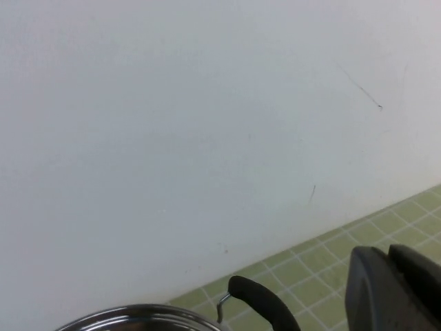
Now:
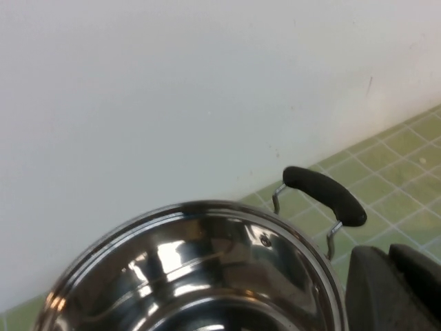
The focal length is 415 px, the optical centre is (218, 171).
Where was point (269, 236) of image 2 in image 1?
out of view
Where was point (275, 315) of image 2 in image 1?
out of view
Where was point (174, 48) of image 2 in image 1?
[135, 156]
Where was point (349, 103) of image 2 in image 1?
[294, 207]
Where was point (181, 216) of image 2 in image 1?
[125, 318]
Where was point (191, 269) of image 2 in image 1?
out of view
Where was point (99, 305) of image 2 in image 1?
out of view
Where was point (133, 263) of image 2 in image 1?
out of view
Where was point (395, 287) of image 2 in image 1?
on the gripper
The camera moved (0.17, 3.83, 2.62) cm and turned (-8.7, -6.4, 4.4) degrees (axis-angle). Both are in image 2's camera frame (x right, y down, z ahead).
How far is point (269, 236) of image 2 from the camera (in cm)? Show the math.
Match in image 1: out of view, so can't triangulate
Estimated depth: about 37.4 cm
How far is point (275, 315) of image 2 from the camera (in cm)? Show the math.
Match in image 1: out of view, so can't triangulate
Estimated depth: about 38.3 cm
